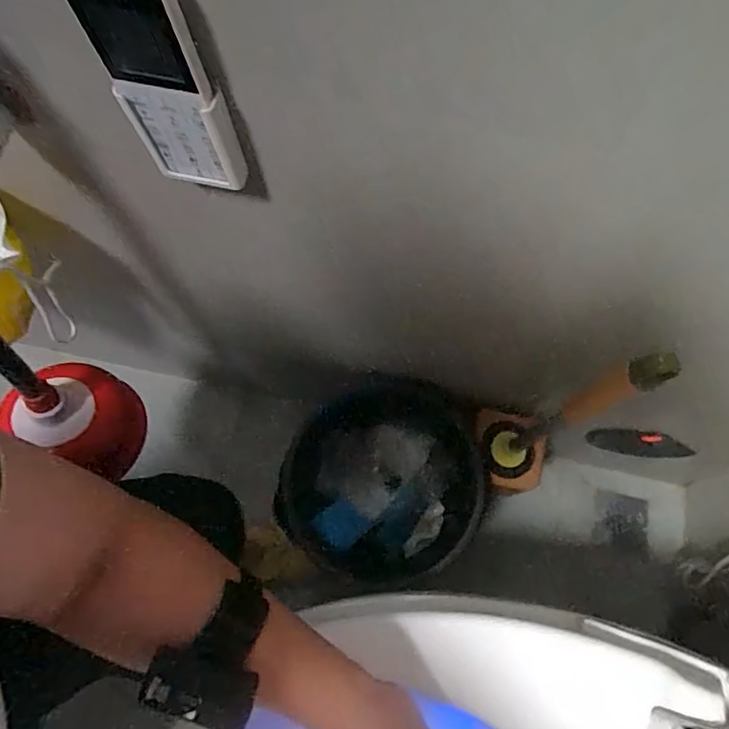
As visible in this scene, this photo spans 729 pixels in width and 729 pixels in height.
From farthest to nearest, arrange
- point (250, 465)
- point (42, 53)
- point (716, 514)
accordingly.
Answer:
1. point (250, 465)
2. point (716, 514)
3. point (42, 53)

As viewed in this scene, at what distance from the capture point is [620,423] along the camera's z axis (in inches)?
29.11

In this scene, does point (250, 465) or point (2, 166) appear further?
point (250, 465)

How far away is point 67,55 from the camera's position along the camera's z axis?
1.034 ft

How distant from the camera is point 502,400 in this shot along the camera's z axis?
74.3cm

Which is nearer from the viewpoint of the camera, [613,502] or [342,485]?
[342,485]

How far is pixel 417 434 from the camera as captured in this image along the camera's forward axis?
0.805 m

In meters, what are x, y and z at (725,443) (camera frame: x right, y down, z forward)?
(0.589, 0.128, 0.880)

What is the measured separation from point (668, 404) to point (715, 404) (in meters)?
0.053

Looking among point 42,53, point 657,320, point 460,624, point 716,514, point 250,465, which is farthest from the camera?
point 250,465

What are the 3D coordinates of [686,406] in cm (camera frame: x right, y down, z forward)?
(40.6, 5.3, 68.0)

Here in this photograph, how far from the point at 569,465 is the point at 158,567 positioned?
769 millimetres

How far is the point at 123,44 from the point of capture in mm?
281

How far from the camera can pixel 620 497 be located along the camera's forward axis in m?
0.960

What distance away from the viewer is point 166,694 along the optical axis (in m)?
0.354

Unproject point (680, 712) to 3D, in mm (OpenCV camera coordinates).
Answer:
(269, 295, 467)

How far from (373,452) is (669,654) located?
432 millimetres

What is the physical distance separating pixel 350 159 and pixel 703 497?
860 millimetres

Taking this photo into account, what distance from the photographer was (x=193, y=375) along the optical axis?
3.430 ft

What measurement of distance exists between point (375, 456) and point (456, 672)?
1.118 ft

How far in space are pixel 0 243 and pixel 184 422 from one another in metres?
0.648

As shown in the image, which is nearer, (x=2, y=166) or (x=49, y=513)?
(x=49, y=513)

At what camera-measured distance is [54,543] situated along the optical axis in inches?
14.17
